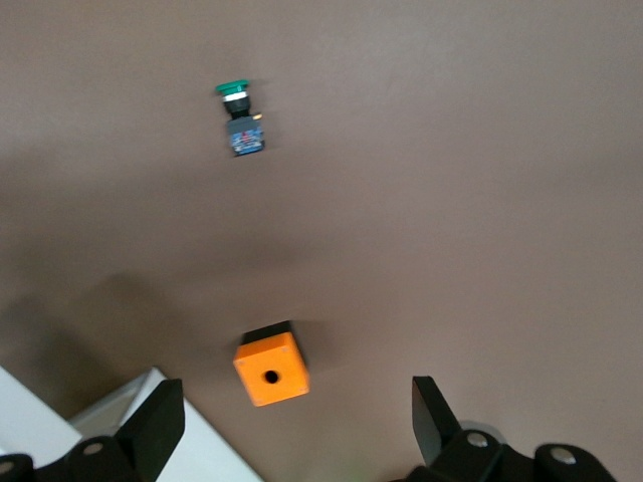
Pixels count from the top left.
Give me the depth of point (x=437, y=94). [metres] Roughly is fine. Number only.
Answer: 0.45
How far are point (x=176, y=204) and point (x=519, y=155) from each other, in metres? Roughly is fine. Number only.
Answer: 0.43
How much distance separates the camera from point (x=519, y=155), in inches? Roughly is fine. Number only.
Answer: 19
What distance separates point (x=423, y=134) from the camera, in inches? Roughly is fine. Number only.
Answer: 18
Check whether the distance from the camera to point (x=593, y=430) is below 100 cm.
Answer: Yes.
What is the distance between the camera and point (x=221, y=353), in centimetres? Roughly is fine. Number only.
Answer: 56
